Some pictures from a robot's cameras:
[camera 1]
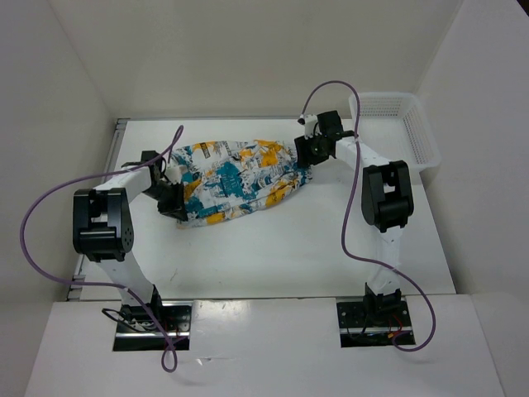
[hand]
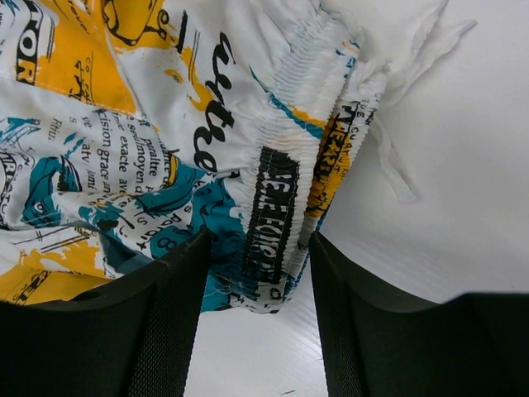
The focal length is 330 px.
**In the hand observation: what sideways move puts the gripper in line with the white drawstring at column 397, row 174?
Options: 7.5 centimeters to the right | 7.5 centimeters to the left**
7.5 centimeters to the right

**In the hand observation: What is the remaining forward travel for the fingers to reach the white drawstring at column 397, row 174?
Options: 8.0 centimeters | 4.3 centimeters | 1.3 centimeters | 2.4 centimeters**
4.3 centimeters

